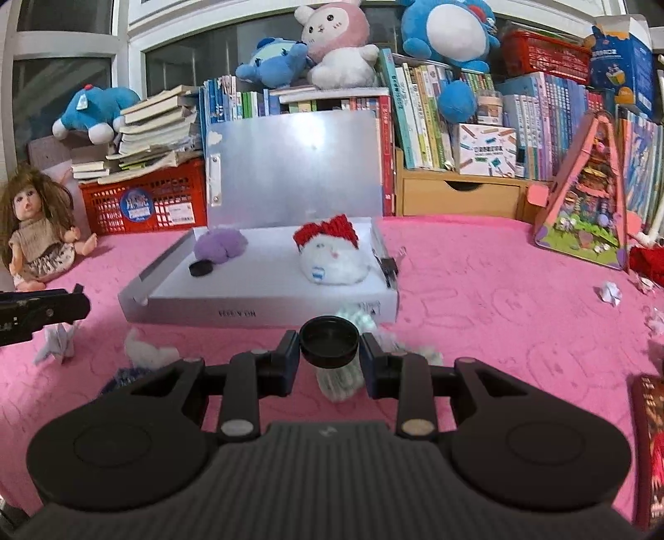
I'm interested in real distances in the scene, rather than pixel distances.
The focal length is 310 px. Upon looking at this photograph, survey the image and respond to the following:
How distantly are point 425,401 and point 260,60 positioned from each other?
26.11 inches

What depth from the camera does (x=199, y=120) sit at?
51.6 centimetres

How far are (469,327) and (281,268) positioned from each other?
239 millimetres

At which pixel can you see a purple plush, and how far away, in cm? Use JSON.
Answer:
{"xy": [220, 245], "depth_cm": 42.5}

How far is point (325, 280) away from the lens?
0.337 metres

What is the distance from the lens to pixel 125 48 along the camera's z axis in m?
0.611

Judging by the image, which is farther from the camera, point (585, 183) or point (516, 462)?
point (585, 183)

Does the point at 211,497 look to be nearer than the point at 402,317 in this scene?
Yes

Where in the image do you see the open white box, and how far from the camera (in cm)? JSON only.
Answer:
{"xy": [265, 305], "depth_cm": 27.9}

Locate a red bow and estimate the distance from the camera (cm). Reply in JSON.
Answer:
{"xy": [340, 230], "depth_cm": 40.3}

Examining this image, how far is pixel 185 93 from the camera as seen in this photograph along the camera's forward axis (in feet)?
1.555

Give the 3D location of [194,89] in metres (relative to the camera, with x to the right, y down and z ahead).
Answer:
(-0.259, -0.339, 0.485)

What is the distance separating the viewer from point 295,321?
0.938 feet

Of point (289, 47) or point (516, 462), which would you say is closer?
point (516, 462)

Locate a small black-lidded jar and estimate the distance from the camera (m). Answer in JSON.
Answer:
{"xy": [330, 342], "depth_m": 0.148}

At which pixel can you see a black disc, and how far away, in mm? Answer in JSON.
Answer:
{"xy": [201, 268], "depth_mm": 391}

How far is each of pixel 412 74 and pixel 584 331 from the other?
0.527m

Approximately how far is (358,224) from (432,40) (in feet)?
1.323

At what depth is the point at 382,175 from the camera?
1.724 ft

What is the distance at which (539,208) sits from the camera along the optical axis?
47.9cm

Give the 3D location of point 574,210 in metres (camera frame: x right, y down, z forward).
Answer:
(0.391, -0.087, 0.373)

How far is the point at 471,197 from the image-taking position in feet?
1.706
